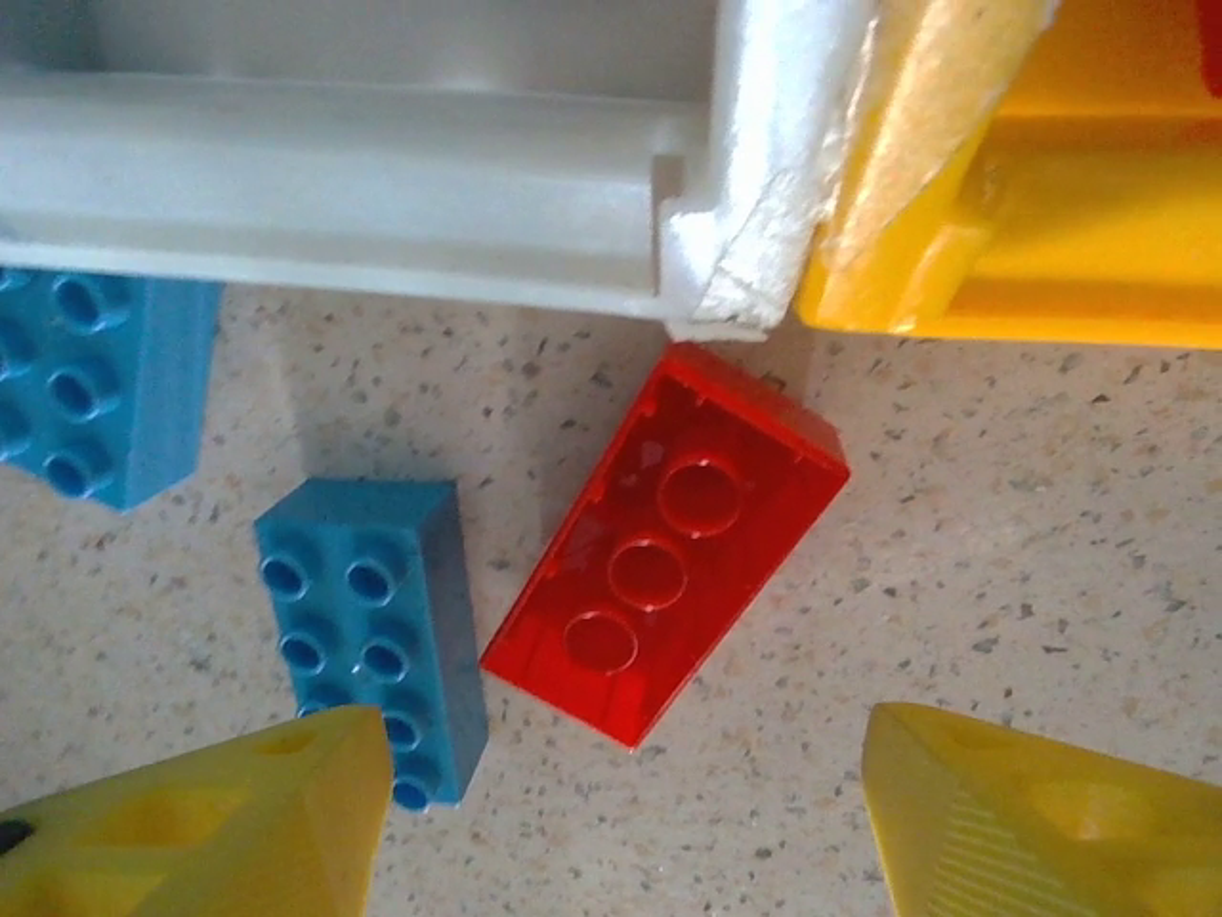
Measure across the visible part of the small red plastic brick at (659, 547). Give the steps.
True span: about 3.1 cm
Endpoints: (577, 498), (751, 602)
Apparent span = sqrt((751 - 577)^2 + (602 - 498)^2) = 203 px
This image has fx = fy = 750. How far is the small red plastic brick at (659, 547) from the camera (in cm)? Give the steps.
Depth = focal length * true span / apparent span = 750 * 3.1 / 203 = 11.5 cm
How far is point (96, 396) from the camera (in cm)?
12.0
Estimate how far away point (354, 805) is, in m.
0.082
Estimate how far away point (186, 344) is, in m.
0.132
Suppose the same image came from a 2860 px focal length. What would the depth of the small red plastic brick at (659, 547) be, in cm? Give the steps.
Depth = focal length * true span / apparent span = 2860 * 3.1 / 203 = 43.7 cm
